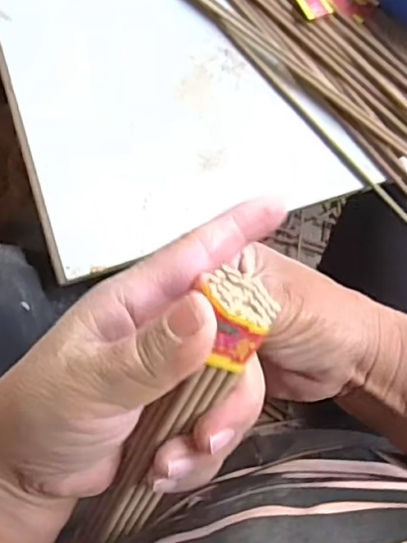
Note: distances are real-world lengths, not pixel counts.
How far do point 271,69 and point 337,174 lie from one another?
9.2 cm

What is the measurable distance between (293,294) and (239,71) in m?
0.248

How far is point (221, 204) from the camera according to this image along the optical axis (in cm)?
42.0

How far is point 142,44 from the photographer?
0.454 meters

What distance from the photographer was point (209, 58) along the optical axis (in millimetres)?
448

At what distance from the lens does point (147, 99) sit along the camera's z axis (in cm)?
44.5

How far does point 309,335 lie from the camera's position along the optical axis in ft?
0.816

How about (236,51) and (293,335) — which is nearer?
(293,335)

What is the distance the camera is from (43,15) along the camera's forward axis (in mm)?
463

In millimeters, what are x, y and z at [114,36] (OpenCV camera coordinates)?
(-65, -172, 457)

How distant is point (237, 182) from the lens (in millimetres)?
422

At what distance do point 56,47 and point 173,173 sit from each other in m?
0.131

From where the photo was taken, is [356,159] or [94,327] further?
[356,159]

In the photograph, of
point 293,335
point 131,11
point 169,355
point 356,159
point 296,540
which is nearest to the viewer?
point 169,355

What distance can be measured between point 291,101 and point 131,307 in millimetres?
275

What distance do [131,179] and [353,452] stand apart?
0.244 metres

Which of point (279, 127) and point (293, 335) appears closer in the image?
point (293, 335)

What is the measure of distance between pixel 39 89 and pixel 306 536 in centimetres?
36.4

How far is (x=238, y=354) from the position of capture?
0.188 meters

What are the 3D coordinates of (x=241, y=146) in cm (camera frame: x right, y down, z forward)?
(2.8, -8.7, 43.0)

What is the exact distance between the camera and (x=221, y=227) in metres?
0.222

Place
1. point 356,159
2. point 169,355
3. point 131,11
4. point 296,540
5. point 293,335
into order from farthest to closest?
1. point 131,11
2. point 356,159
3. point 293,335
4. point 296,540
5. point 169,355

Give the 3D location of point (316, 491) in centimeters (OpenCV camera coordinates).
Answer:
(4.5, 8.7, 22.6)
